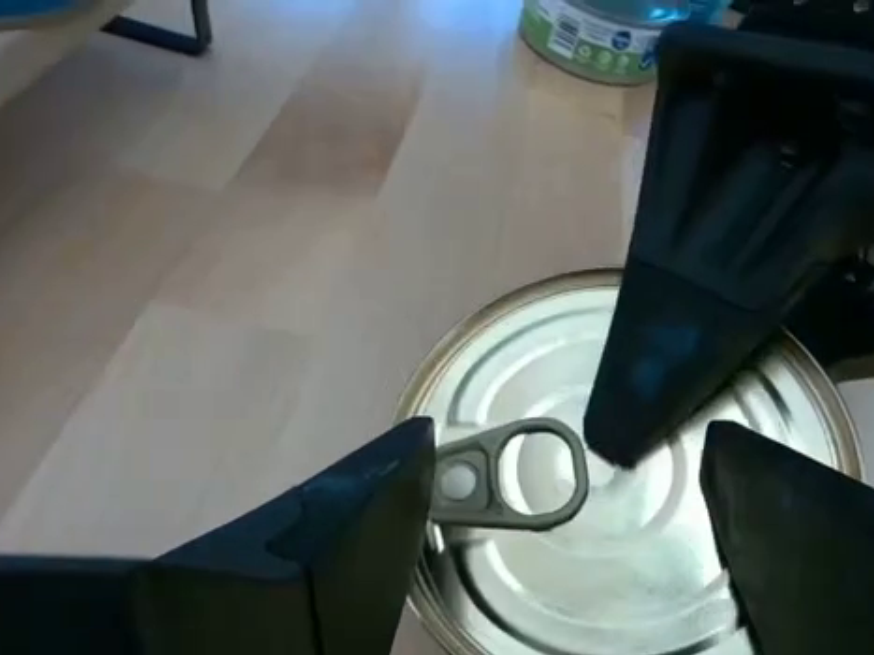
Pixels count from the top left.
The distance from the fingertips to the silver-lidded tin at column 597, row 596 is 25 mm.
